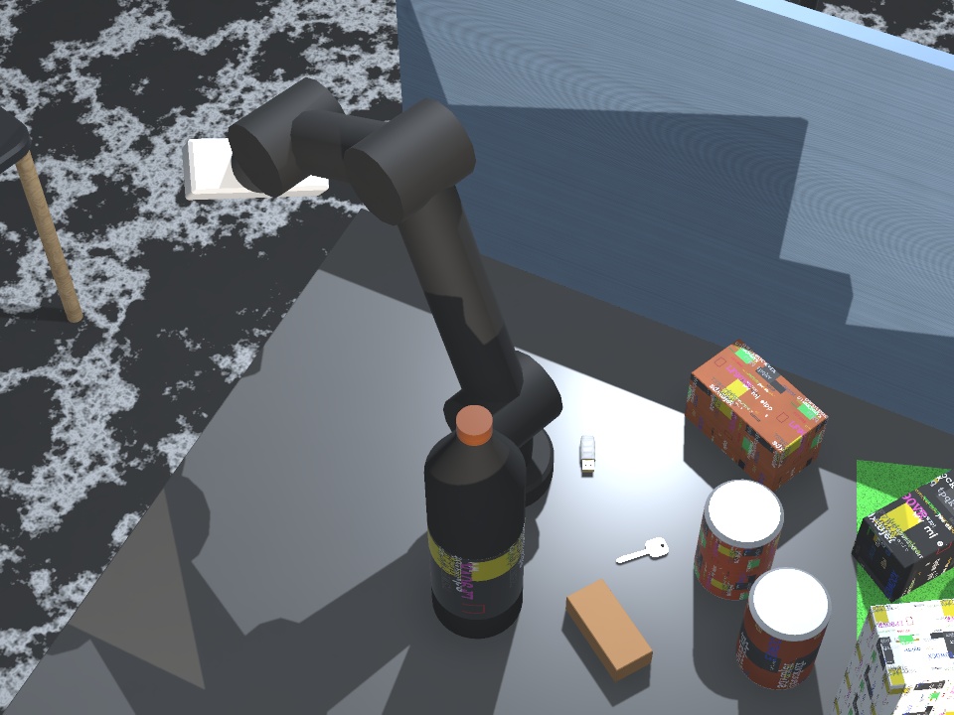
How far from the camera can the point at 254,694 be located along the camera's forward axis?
1.593 metres

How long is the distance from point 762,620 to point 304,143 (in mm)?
589

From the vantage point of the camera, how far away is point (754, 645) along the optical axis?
5.066 ft

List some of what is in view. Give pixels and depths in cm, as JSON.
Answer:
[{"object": "plug", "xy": [587, 453], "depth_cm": 173.6}, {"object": "can", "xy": [782, 628], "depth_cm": 150.7}]

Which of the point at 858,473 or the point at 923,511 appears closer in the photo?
the point at 923,511

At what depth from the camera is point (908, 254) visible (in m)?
1.771

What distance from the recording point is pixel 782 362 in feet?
6.583

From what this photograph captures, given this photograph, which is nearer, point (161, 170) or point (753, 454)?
point (753, 454)

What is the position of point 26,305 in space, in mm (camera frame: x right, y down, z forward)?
(-805, -93, 3038)

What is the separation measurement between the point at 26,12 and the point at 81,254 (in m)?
0.672

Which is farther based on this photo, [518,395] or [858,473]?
[858,473]

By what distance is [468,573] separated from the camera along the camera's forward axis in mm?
1521

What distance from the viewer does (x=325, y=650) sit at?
1.619 metres

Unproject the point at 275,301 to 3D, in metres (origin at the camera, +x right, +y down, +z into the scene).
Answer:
(-0.359, -0.100, 3.038)

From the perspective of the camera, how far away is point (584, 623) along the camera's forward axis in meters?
1.605

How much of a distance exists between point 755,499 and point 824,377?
44.5 cm

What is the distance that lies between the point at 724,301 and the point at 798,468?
30.9 cm

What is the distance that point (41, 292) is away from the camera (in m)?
3.055
